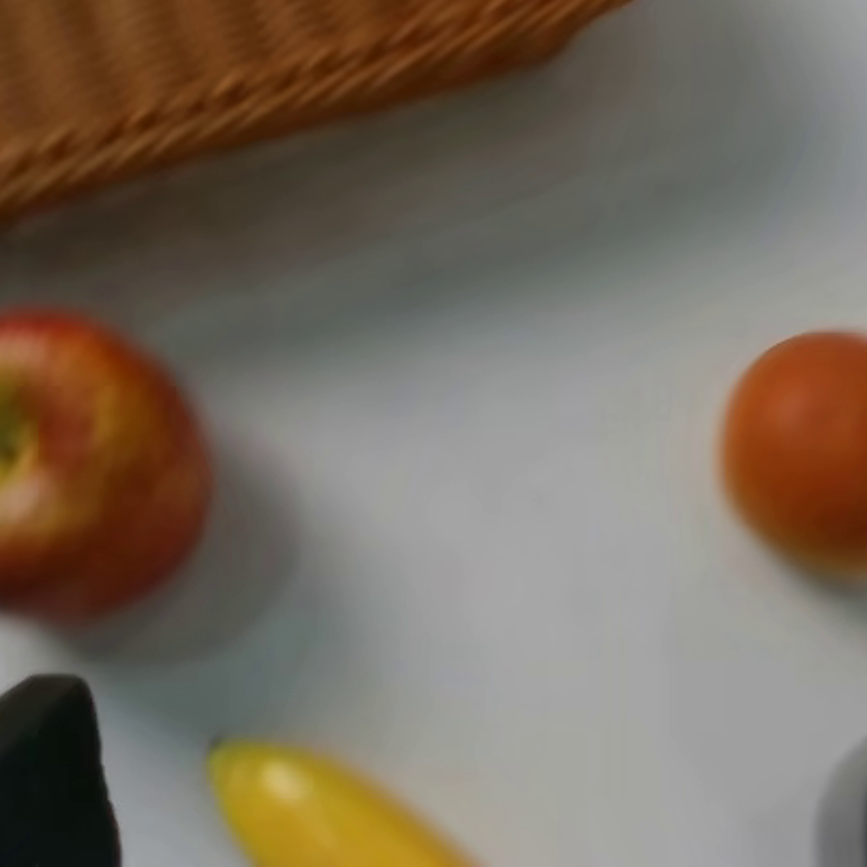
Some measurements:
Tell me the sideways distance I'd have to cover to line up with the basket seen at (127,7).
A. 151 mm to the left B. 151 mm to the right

A

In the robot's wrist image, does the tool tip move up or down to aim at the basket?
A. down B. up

B

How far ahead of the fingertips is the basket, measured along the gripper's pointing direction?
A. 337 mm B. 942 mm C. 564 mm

A

